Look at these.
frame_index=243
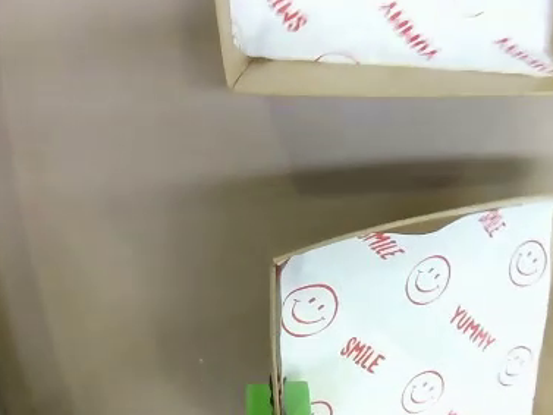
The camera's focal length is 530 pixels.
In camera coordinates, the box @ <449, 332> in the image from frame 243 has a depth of 18.0 centimetres.
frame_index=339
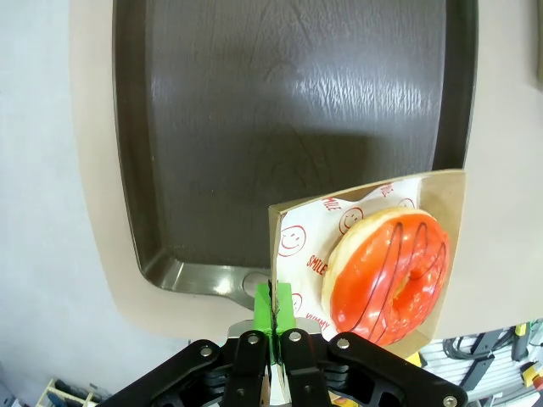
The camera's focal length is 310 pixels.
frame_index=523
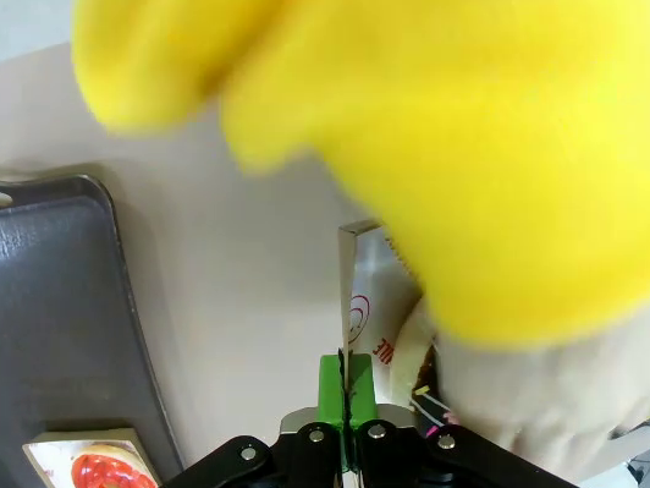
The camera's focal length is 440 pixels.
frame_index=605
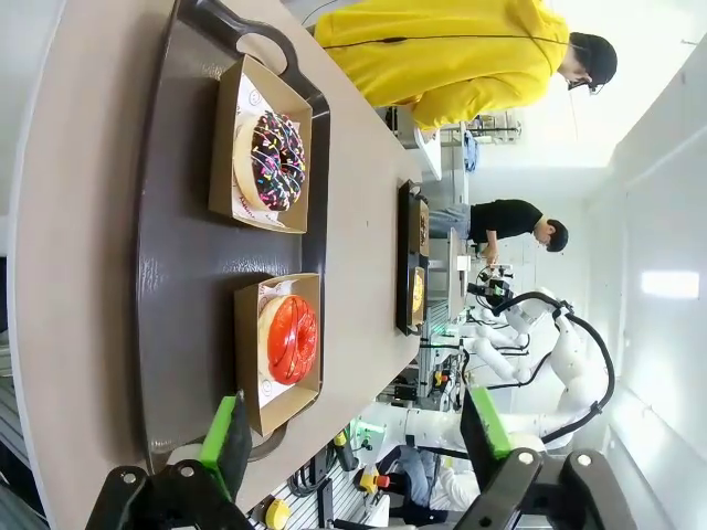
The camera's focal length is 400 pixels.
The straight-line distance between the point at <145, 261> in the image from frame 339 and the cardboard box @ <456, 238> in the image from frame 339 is 27.0 centimetres.
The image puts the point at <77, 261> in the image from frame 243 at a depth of 18.6 centimetres.
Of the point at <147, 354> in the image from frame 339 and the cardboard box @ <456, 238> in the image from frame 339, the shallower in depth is the cardboard box @ <456, 238> in the image from frame 339.
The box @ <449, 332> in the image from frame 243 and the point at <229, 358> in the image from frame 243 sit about 8.5 centimetres from each other.
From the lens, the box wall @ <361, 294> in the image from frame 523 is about 14.0 centimetres away.
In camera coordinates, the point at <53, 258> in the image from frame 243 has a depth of 18.4 centimetres.
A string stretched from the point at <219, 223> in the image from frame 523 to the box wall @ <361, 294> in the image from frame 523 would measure 21.7 centimetres.
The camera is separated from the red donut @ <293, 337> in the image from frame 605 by 38.9 centimetres.
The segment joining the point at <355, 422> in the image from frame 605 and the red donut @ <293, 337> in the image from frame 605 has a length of 79.1 centimetres.
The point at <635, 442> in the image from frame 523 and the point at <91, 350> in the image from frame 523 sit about 71.3 centimetres from each other.
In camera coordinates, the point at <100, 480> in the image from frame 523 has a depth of 34.6 centimetres.
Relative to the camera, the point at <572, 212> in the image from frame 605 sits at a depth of 430.3 centimetres.
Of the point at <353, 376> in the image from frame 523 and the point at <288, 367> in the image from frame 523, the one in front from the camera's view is the point at <353, 376> in the image from frame 523.
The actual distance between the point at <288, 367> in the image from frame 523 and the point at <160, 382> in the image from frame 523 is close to 11.8 centimetres.
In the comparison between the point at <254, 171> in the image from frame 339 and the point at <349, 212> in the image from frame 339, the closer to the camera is the point at <349, 212> in the image from frame 339.
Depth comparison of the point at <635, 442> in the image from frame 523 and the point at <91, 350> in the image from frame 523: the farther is the point at <635, 442> in the image from frame 523.
